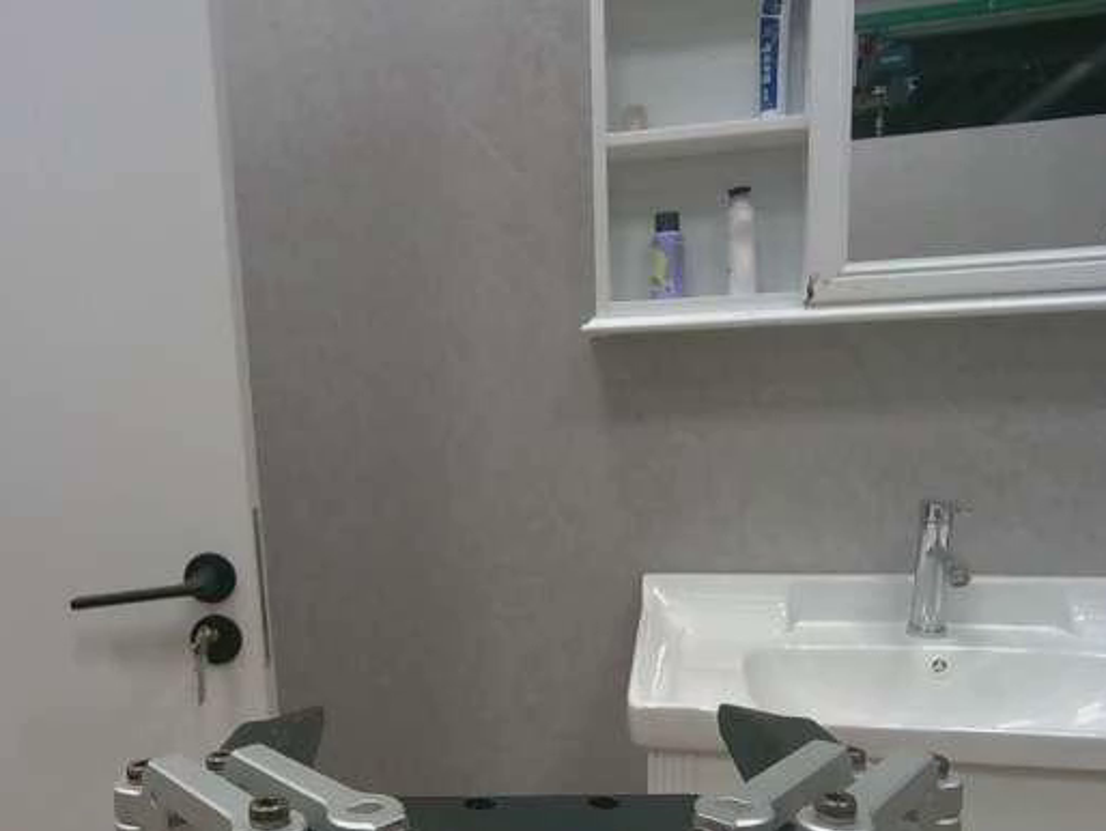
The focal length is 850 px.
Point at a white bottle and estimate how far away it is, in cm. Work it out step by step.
Pixel: (741, 199)
Edges: (742, 186), (742, 293)
Apparent size = 293 − 186 = 107 px
Actual size ≈ 14.4 cm
Depth = focal length × actual size ÷ apparent size = 850 × 14.4 ÷ 107 = 114.4 cm
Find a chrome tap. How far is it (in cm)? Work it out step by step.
Pixel: (941, 571)
Edges: (936, 635), (948, 502)
Apparent size = √((948 − 936)² + (635 − 502)²) = 134 px
Actual size ≈ 18.9 cm
Depth = focal length × actual size ÷ apparent size = 850 × 18.9 ÷ 134 = 119.9 cm
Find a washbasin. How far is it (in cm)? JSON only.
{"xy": [1038, 679], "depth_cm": 111.4}
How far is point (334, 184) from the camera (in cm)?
133.2
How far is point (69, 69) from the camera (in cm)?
79.5
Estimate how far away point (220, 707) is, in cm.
90.5
